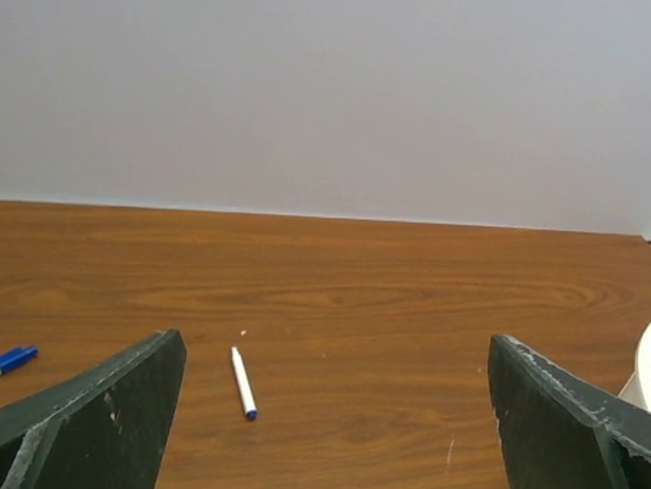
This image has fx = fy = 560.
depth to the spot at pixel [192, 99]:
65 centimetres
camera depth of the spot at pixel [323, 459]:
50 centimetres
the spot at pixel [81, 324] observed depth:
56 centimetres
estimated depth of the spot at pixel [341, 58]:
65 centimetres
